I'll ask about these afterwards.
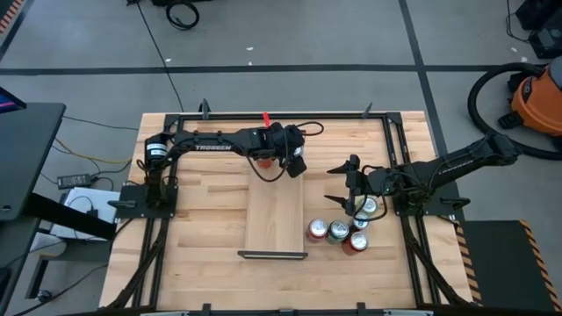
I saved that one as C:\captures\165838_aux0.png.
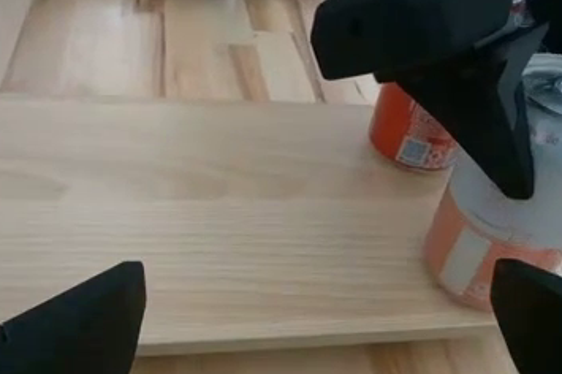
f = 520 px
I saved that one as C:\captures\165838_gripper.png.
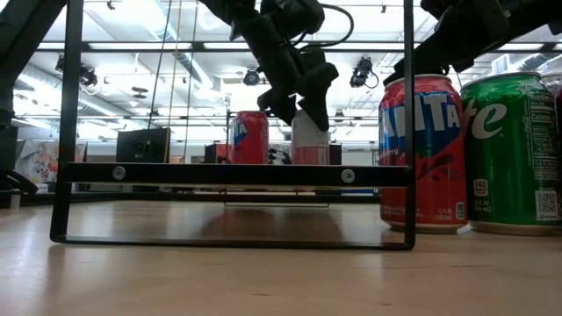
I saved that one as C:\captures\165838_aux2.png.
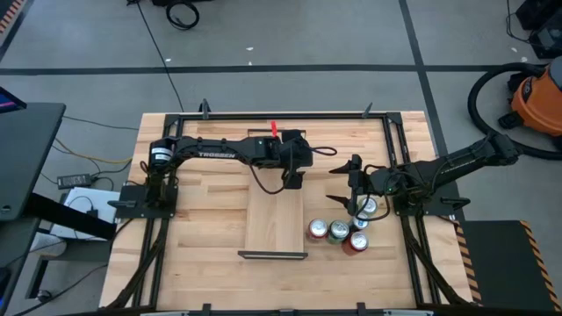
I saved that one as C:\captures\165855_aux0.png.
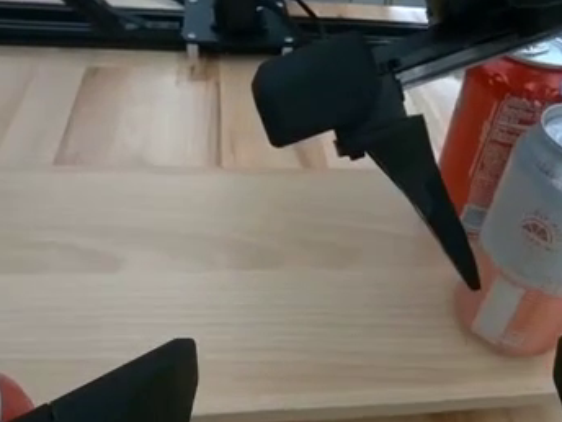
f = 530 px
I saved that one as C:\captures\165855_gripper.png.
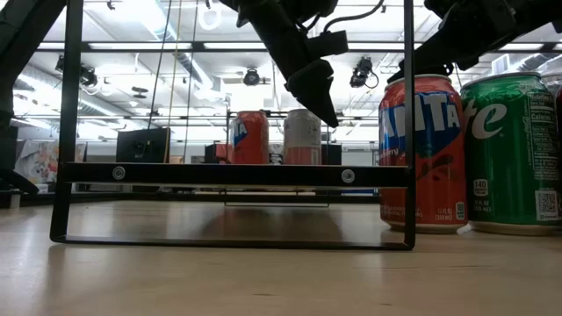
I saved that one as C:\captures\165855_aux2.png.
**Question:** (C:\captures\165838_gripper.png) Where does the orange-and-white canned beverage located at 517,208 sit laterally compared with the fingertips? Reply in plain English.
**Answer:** 9.9 cm to the right to line up with the orange-and-white canned beverage located at 517,208.

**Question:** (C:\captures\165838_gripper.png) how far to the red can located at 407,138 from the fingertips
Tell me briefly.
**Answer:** approx 24.2 cm

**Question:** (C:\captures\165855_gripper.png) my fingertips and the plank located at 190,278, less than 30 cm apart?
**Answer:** yes

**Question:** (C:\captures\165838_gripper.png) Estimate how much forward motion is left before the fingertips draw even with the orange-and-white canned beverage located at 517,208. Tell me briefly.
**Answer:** About 12.1 cm.

